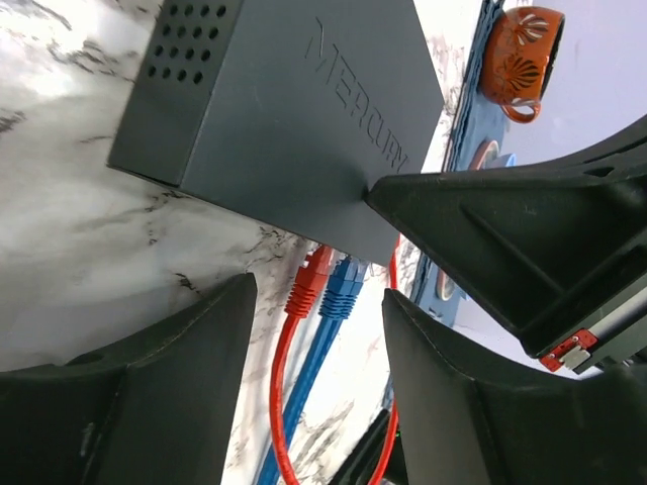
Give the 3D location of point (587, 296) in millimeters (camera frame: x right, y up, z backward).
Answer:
(93, -17, -139)

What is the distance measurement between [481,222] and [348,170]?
2.20 inches

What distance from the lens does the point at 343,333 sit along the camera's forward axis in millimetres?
264

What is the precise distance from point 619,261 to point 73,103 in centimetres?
16.7

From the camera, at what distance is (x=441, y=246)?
0.523 feet

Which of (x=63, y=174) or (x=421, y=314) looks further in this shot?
(x=421, y=314)

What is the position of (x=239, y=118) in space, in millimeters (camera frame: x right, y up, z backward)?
(-20, 29, -89)

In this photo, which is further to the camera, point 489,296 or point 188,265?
point 489,296

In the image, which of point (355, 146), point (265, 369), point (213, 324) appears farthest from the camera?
point (265, 369)

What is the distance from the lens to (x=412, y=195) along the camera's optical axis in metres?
0.156

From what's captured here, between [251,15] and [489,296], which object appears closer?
[251,15]

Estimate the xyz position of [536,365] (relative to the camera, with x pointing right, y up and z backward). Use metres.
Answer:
(0.361, -0.202, -0.674)

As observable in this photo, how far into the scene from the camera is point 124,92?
0.090 metres

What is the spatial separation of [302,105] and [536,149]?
0.607m

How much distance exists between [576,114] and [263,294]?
0.602 metres

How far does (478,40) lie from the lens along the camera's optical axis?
1.088ft

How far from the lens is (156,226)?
0.357 ft

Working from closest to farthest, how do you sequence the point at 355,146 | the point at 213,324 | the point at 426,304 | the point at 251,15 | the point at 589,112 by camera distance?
the point at 251,15 < the point at 213,324 < the point at 355,146 < the point at 426,304 < the point at 589,112

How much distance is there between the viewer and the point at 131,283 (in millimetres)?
107

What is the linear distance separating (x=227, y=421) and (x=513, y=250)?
0.391 ft

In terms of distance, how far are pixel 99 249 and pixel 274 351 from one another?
110mm

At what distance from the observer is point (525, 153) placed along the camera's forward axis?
614 millimetres

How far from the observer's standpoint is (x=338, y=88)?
0.121 meters
